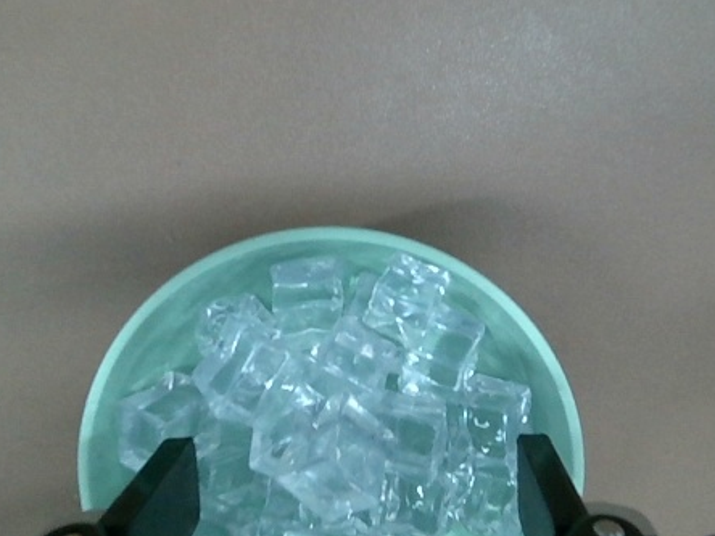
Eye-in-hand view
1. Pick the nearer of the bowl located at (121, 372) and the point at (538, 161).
bowl located at (121, 372)
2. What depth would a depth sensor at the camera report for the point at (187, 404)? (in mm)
179
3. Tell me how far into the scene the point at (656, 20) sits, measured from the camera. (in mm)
194
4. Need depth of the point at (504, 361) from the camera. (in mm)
171
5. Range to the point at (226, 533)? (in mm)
185
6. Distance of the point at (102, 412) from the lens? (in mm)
175
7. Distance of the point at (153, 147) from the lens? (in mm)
210
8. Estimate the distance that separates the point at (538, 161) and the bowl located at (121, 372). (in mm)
142
